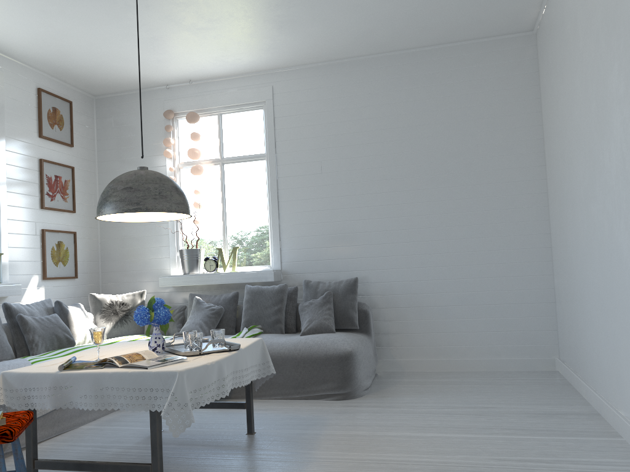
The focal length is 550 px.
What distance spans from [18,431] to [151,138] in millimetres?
5195

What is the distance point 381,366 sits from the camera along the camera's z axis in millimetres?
6249

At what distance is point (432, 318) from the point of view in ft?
20.2

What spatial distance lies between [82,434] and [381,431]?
2339mm

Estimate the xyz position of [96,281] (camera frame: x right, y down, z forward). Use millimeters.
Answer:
(-2859, 471, 7150)

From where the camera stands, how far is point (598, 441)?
3.49m

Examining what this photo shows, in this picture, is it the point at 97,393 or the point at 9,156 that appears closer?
the point at 97,393

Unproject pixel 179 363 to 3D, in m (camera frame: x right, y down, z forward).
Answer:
(-0.75, 0.65, 3.03)

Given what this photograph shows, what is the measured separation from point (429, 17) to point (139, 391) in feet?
15.0

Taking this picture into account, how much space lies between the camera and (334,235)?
21.2 feet

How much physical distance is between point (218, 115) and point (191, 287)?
87.3 inches

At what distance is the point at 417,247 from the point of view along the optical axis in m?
6.21

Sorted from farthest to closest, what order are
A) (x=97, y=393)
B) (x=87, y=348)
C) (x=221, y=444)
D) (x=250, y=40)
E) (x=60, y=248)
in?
1. (x=60, y=248)
2. (x=250, y=40)
3. (x=87, y=348)
4. (x=221, y=444)
5. (x=97, y=393)

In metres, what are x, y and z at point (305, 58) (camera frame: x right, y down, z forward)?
(-0.11, -2.20, 6.39)

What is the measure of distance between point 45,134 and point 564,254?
5.81 m

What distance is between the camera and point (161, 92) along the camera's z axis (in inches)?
279

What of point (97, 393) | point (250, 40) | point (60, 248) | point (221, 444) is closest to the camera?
point (97, 393)

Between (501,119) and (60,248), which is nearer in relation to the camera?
(501,119)

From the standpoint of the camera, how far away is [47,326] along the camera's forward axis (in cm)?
530

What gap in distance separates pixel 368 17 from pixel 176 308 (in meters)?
3.87

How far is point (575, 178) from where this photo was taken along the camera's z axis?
453cm

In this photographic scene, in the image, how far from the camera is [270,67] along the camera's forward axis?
6.61 metres
